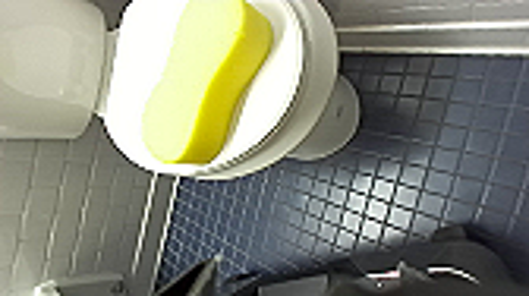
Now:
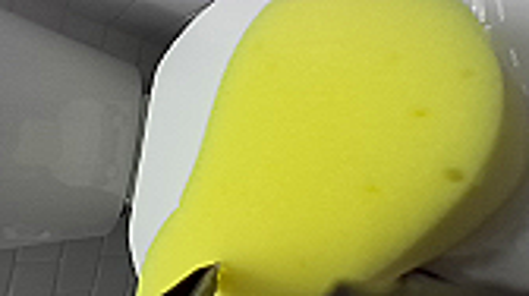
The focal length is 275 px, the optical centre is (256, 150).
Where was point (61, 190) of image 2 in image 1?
[43, 97]
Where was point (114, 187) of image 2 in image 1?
[83, 101]
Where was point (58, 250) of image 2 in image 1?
[27, 155]
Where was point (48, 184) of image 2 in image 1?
[34, 91]
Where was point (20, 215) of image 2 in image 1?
[12, 113]
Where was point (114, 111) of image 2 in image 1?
[82, 43]
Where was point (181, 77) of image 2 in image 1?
[139, 21]
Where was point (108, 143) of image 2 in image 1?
[78, 66]
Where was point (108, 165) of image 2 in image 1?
[78, 83]
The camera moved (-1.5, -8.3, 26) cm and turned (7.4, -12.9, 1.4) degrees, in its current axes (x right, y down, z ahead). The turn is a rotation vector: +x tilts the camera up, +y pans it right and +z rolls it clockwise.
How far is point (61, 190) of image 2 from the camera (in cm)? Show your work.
Match in image 1: (43, 97)
Lens distortion: small
Corrected for the turn = (43, 97) rotated by (-7.4, 12.9, -1.4) degrees = (130, 141)
Shift in x = 130 - 61 = 69 px
Pixels from centre = 130 - 256 = -126 px
Depth = (focal length * move right - pixels from centre * move ahead) / shift = (275 * (-1.5) - (-126) * 26) / 69 = (-412.5 - (-3276)) / 69 = 2863.5 / 69 = 41.5 cm
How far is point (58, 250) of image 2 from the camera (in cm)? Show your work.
Match in image 1: (27, 155)
Lens distortion: small
Corrected for the turn = (27, 155) rotated by (-7.4, 12.9, -1.4) degrees = (115, 192)
Shift in y = 192 - 250 = -58 px
Pixels from centre = 192 - 150 = 42 px
Depth = (focal length * move down - pixels from centre * move ahead) / shift = (275 * (-8.3) - 42 * 26) / (-58) = (-2282.5 - 1092) / (-58) = -3374.5 / (-58) = 58.2 cm
